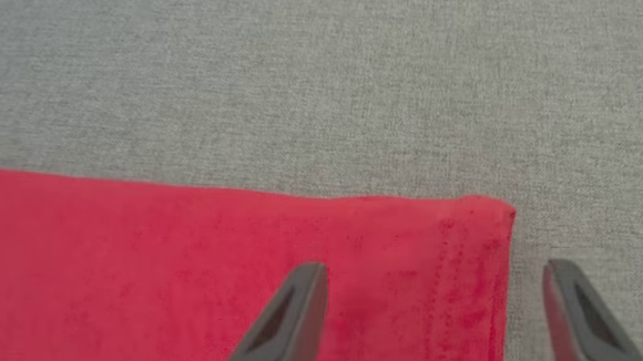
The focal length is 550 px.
closer to viewer the surface at x=144, y=357 vs the surface at x=580, y=333: The surface at x=580, y=333
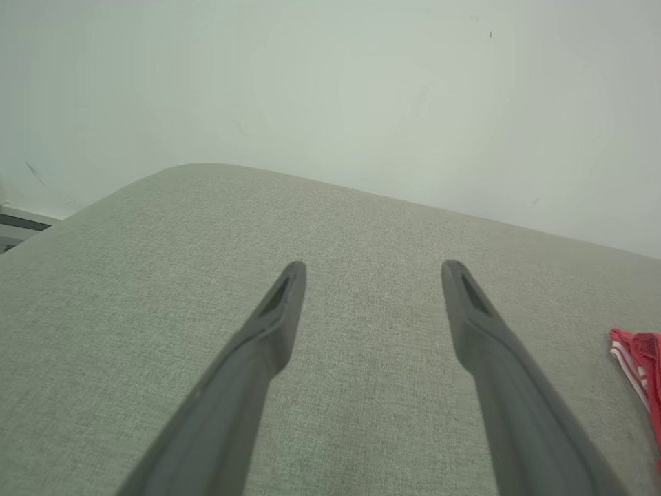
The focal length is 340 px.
closer to viewer the surface at x=63, y=352 vs the surface at x=248, y=265: The surface at x=63, y=352
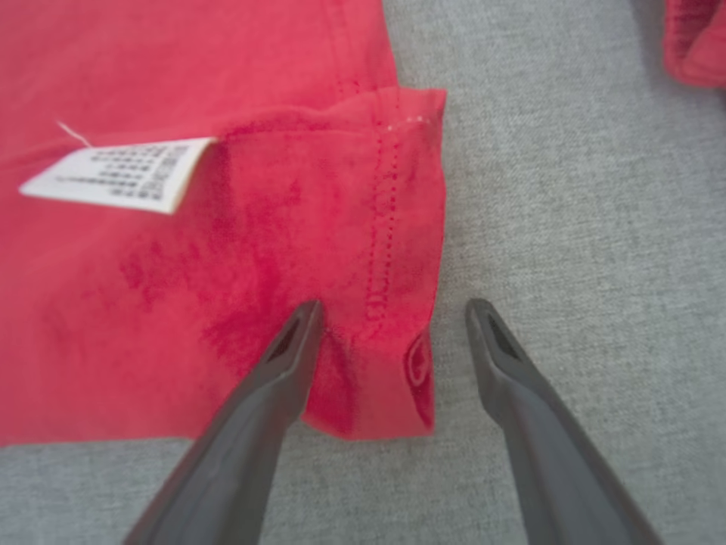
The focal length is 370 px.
closer to viewer the surface at x=131, y=21 vs the surface at x=643, y=247: The surface at x=643, y=247
